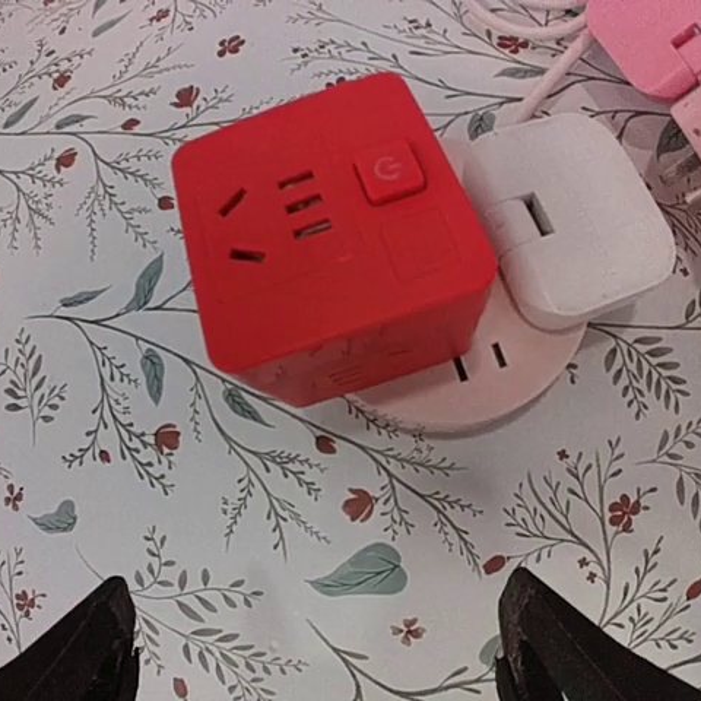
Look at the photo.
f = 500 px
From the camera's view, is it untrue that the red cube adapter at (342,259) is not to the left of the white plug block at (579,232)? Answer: Yes.
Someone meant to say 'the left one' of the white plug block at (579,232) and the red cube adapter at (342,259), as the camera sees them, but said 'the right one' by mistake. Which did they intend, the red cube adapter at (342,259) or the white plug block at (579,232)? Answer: The red cube adapter.
